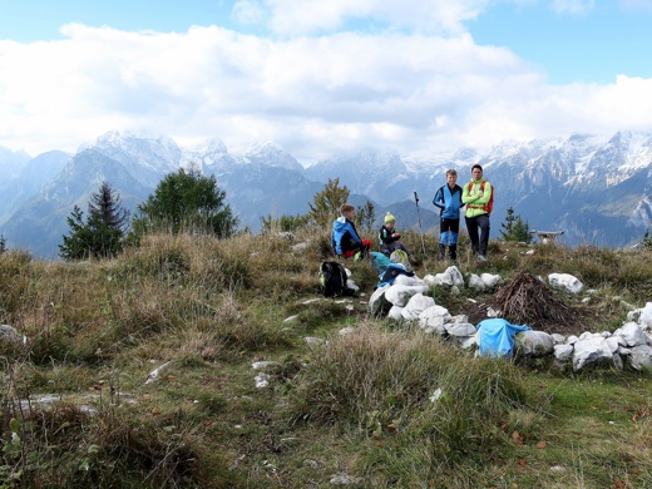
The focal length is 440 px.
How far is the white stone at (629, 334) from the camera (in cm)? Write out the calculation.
Edges: (625, 323), (645, 344)
Real size ≈ 34.2 cm
Apparent size = √((645 − 625)² + (344 − 323)²) = 29 px
Distance = focal length × real size ÷ apparent size = 440 × 34.2 ÷ 29 = 518.9 cm
